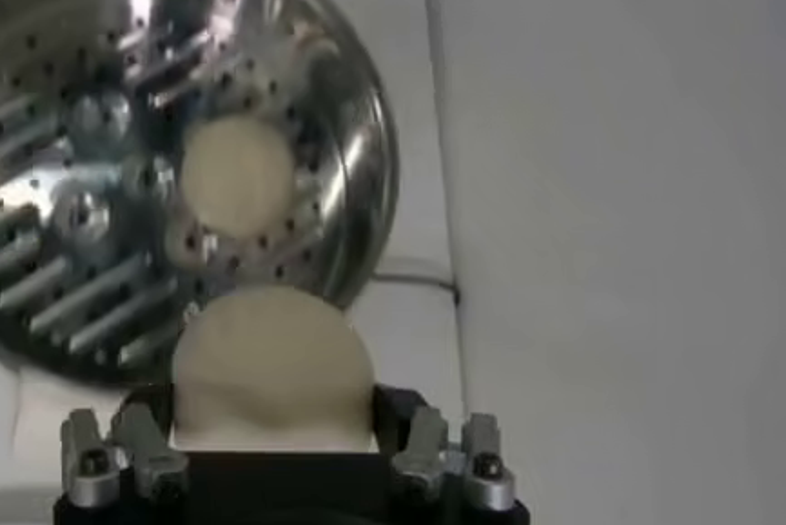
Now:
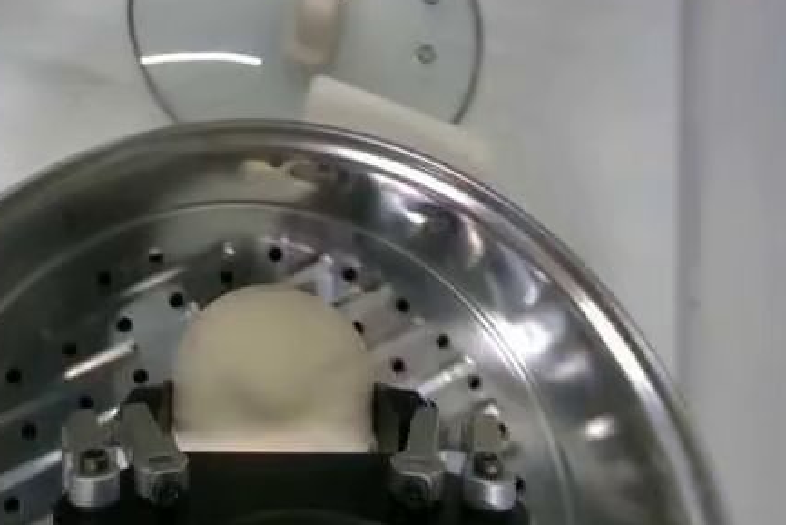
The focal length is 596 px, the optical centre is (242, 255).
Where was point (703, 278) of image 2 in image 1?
[449, 86]
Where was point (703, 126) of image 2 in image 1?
out of view
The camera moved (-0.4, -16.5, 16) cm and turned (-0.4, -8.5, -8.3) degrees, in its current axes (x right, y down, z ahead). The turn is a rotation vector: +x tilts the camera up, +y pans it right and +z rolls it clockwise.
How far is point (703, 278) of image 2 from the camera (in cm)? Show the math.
In image 1: (449, 86)
Lens distortion: small
Corrected for the turn = (449, 86) rotated by (0.4, 8.5, 8.3) degrees = (579, 110)
Shift in y = 110 - 278 = -168 px
Pixels from centre = 110 - 255 = -145 px
Depth = (focal length * move down - pixels from centre * move ahead) / shift = (596 * (-16.5) - (-145) * 16) / (-168) = (-9834 - (-2320)) / (-168) = -7514 / (-168) = 44.7 cm
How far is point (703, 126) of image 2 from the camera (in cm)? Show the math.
In image 1: out of view, so can't triangulate
Depth by eye: about 47.4 cm
